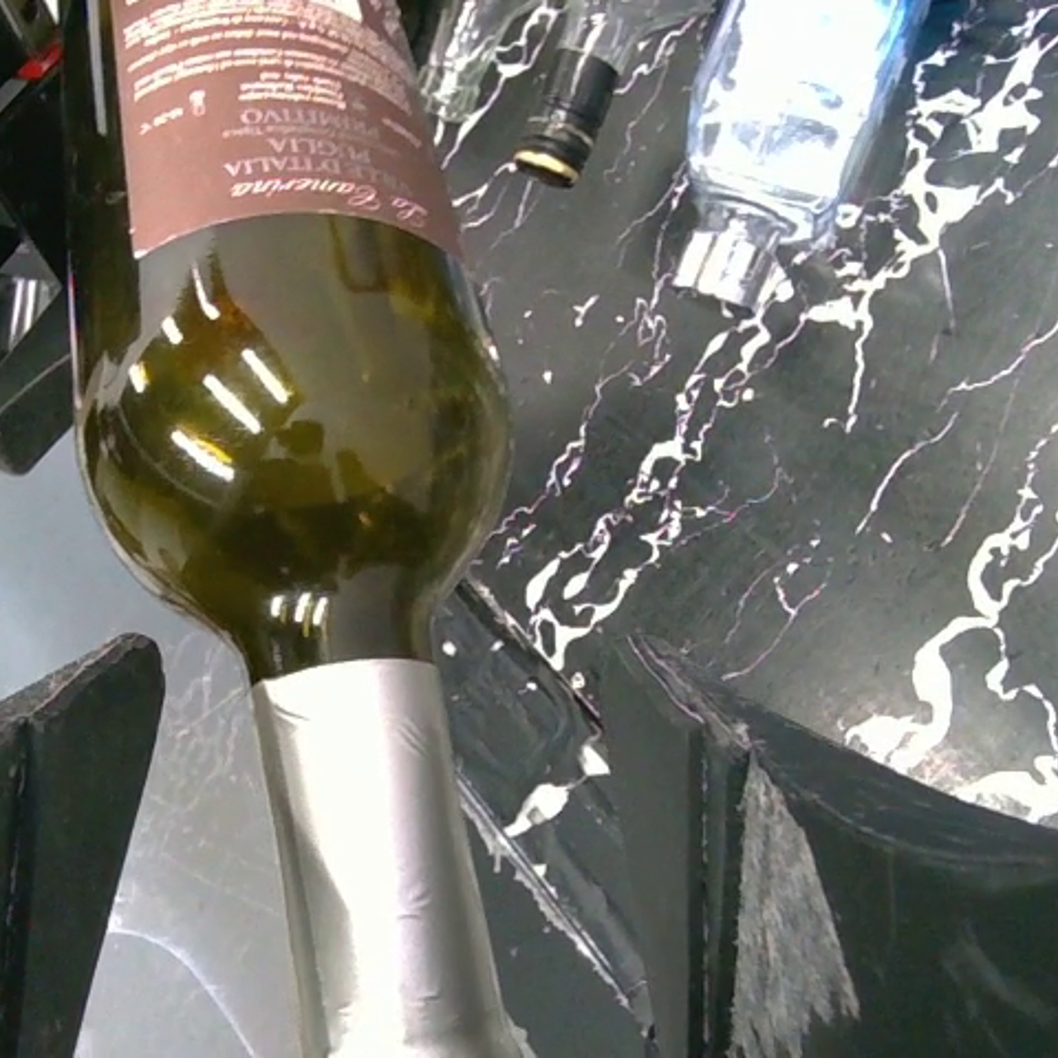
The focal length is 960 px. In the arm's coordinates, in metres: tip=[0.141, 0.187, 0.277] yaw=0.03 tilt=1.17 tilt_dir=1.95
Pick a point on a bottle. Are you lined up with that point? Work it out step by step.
Bottle: pixel (292, 408)
Going straight down, the gripper lands at: (383, 652)
Error right in the picture: about 0.006 m (measured in the arm's xy plane; from this camera angle, the point appears left of the landing spot)
Error up in the picture: about 0.032 m
Picture right, in the arm's axes = (cos(yaw), sin(yaw)) = (cos(0.03), sin(0.03)) = (1.000, 0.030)
Picture up, in the arm's axes = (-sin(yaw), cos(yaw)) = (-0.030, 1.000)
Move = error right * picture right + error up * picture up = 0.006 * (1.000, 0.030) + 0.032 * (-0.030, 1.000) = (0.005, 0.032) m
New position = tip + move = (0.141, 0.187) + (0.005, 0.032) = (0.146, 0.219) m
Distance to move = sqrt(0.005^2 + 0.032^2) = 0.032 m
Lined up (within 0.02 m)? 0.032 >= 0.02, so no
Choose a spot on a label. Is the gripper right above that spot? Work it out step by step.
Label: pixel (272, 115)
Going straight down, the gripper lands at: (383, 652)
Error right in the picture: about -0.004 m
Error up in the picture: about 0.082 m
Picture right, in the arm's axes = (cos(yaw), sin(yaw)) = (cos(0.03), sin(0.03)) = (1.000, 0.030)
Picture up, in the arm's axes = (-sin(yaw), cos(yaw)) = (-0.030, 1.000)
Move = error right * picture right + error up * picture up = -0.004 * (1.000, 0.030) + 0.082 * (-0.030, 1.000) = (-0.006, 0.082) m
New position = tip + move = (0.141, 0.187) + (-0.006, 0.082) = (0.135, 0.269) m
Distance to move = sqrt((-0.006)^2 + 0.082^2) = 0.082 m
Lined up (within 0.02 m)? 0.082 >= 0.02, so no
